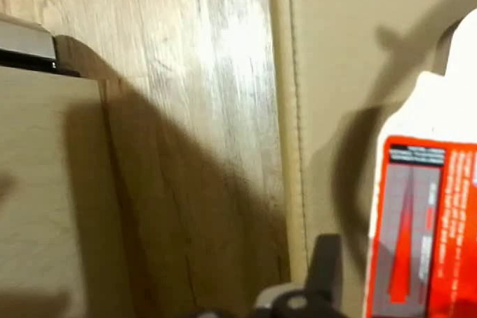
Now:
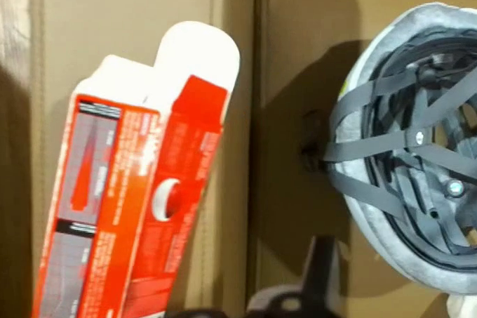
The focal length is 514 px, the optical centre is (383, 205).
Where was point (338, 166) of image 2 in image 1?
out of view
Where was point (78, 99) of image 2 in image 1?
[388, 144]
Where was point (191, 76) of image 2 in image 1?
out of view
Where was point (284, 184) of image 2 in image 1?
out of view
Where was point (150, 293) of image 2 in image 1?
out of view
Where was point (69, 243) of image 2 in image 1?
out of view
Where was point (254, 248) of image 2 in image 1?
hidden
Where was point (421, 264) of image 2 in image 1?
out of view
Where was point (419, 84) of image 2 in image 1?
out of view
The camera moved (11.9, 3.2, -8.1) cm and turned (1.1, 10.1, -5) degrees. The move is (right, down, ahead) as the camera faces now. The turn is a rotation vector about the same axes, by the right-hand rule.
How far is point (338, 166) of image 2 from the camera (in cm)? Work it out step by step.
Same point in image 1: out of view, so can't triangulate
Depth by eye ≈ 44.5 cm
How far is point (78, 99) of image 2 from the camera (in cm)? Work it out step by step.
Same point in image 1: (388, 144)
Lens distortion: small
Corrected for the turn = (388, 144) rotated by (-1.1, -10.1, 5) degrees = (302, 150)
Parallax in x = 302 - 78 = 224 px
Pixels from centre = 302 - 383 = -81 px
Depth = (focal length · move right - pixels from centre · move ahead) / parallax = (514 · 11.9 - (-81) · (-8.1)) / 224 = (6116.6 - 656.1) / 224 = 5460.5 / 224 = 24.4 cm
